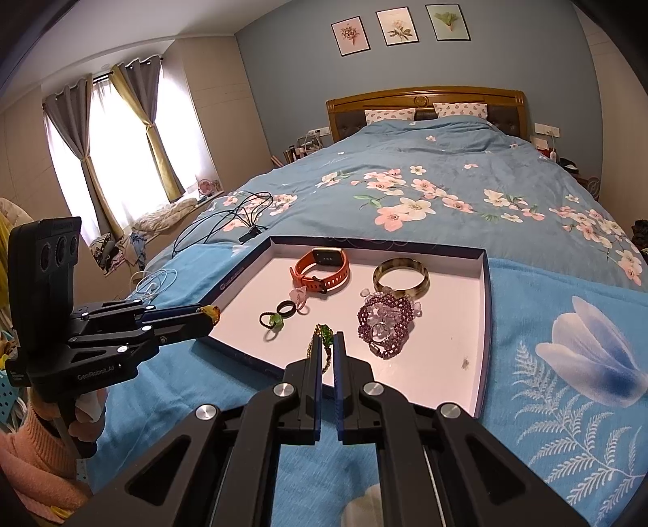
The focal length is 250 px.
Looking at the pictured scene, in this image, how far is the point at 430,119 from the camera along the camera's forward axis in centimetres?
155.2

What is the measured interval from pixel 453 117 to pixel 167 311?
1.997m

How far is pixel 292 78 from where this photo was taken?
1.942 m

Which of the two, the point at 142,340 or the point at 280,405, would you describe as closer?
the point at 280,405

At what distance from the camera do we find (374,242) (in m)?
0.294

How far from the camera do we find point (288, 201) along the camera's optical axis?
93.0 centimetres

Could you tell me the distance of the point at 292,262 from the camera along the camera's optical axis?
0.352 metres

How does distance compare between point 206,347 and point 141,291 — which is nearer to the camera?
point 206,347

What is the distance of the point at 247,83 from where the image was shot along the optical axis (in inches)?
83.69

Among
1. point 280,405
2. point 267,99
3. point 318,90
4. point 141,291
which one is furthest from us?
point 267,99

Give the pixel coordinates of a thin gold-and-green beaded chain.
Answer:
(324, 341)

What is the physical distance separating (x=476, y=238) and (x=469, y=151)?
1057 mm

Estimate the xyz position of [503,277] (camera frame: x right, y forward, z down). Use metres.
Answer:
(0.195, 0.221, -0.003)

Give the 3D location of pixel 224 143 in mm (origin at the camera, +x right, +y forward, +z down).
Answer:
(-1053, 2162, -1437)

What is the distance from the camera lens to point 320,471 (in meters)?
0.134

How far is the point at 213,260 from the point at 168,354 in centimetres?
21.6

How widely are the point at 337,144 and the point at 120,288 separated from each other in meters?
2.051

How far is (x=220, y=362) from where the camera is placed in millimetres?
234
